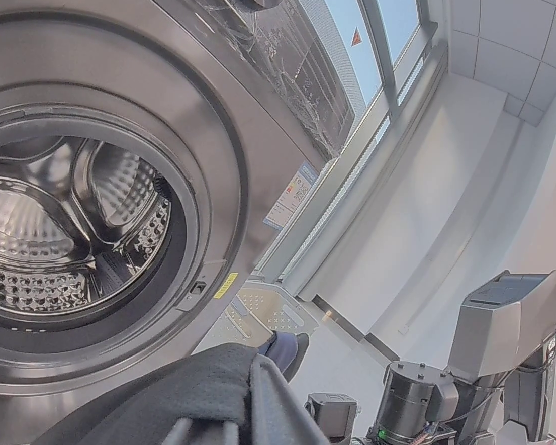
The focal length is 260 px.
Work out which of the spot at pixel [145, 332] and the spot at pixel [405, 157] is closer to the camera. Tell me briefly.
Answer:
The closer one is the spot at pixel [145, 332].
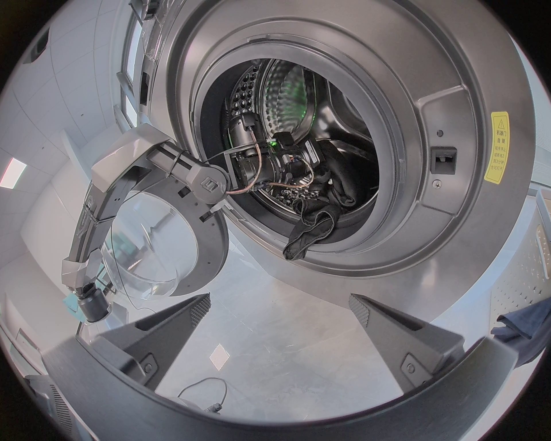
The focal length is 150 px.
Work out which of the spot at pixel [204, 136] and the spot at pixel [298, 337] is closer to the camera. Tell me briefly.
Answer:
The closer one is the spot at pixel [204, 136].
